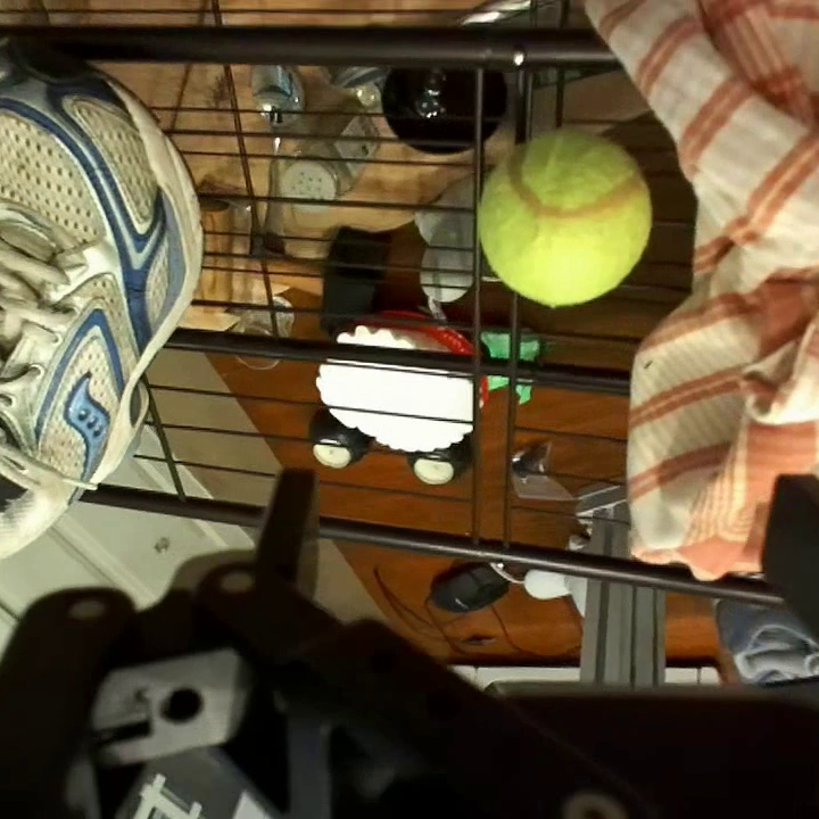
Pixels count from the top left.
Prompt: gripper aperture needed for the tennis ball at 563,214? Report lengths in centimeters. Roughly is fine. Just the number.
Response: 6

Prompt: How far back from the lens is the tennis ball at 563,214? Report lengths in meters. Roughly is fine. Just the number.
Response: 0.29

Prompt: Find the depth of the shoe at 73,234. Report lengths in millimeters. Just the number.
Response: 336

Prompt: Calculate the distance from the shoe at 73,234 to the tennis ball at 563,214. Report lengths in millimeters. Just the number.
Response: 193

